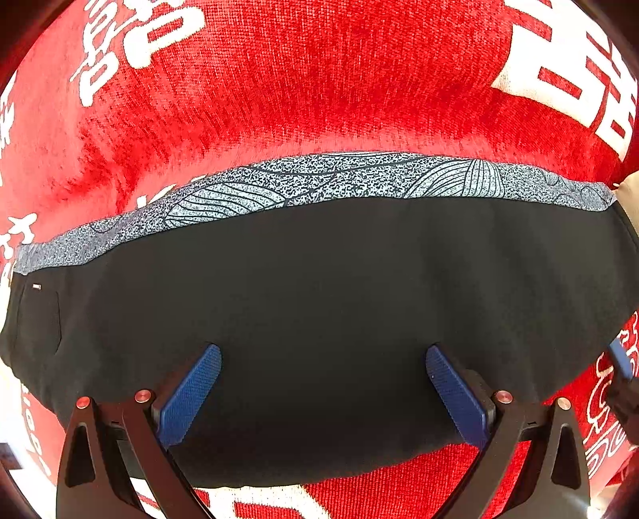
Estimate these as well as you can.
> Point to the grey patterned strip, then give the depth in meters.
[340, 179], 0.146 m
> From the camera, how far is the red blanket at [319, 80] in meters? Just the number.
0.152
> How long would a straight line from the point at [242, 89] to the point at [330, 379] be in meters? Just the number.
0.213
> Estimate depth: the point at [171, 129]. [meters] Just the number.
0.178
